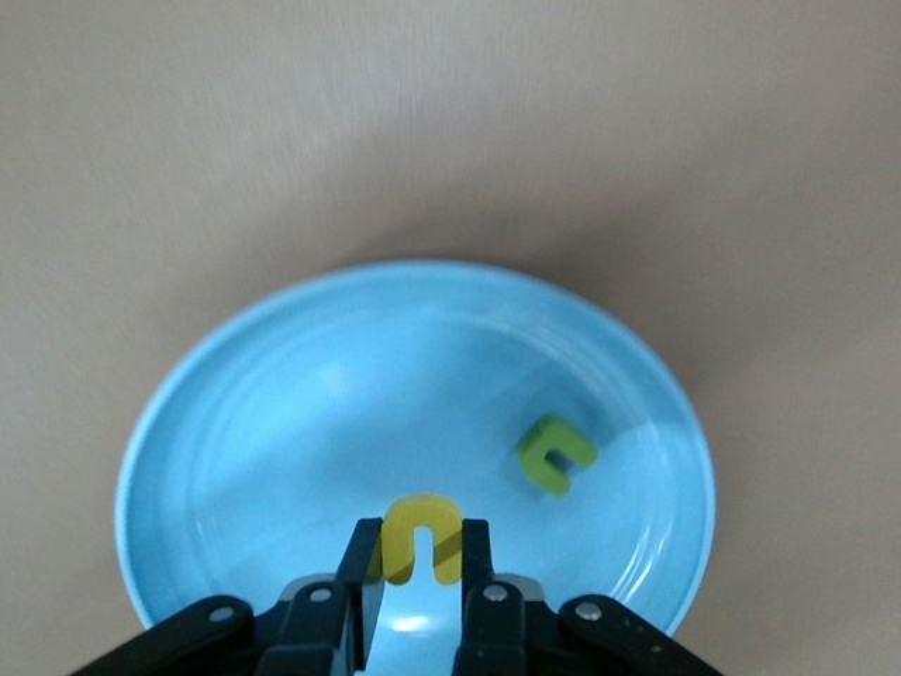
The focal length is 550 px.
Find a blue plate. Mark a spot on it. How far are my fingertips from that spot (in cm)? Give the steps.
Where the fingertips would meet: at (420, 550), depth ≈ 16.4 cm
Blue plate: at (370, 386), depth ≈ 18.6 cm
Forward = object depth - fingertip depth = 18.6 - 16.4 = 2.2 cm
Right of the fingertips ≈ -1.8 cm
Down from the fingertips ≈ -4.8 cm
Straight-line distance = √(forward² + right² + down²) = √(2.2² + (-1.8)² + (-4.8)²) = 5.6 cm
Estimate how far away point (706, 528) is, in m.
0.185
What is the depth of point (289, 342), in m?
0.177
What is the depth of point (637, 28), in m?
0.160
